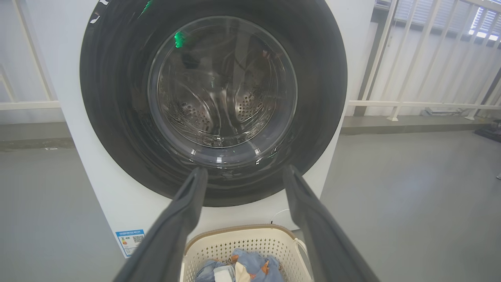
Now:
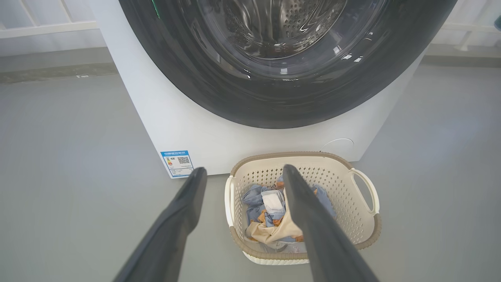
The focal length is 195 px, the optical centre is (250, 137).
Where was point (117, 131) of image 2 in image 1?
[76, 207]
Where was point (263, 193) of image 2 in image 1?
[215, 270]
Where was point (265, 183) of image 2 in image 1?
[221, 257]
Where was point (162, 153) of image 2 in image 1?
[117, 233]
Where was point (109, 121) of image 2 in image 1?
[70, 196]
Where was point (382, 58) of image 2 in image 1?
[299, 148]
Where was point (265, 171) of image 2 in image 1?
[219, 246]
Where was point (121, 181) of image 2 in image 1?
[71, 264]
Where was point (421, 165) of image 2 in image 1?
[367, 227]
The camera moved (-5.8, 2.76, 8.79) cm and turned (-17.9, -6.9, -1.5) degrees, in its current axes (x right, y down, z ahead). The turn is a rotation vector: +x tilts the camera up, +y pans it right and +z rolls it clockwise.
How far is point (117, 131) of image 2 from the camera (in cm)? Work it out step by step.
In image 1: (76, 207)
Lens distortion: too large to triangulate
Depth by eye ≈ 71.1 cm
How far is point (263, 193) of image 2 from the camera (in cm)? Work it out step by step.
In image 1: (215, 270)
Lens distortion: small
Corrected for the turn = (215, 270) rotated by (17.9, 6.9, 1.5) degrees = (240, 193)
Disparity in x = 240 - 263 = -23 px
Pixels from centre = 240 - 250 = -10 px
Depth = (focal length × move right - pixels from centre × move ahead) / disparity = (195 × (-5.8) - (-10) × 8.79) / (-23) = (-1131 - (-87.9)) / (-23) = -1043.1 / (-23) = 45.4 cm
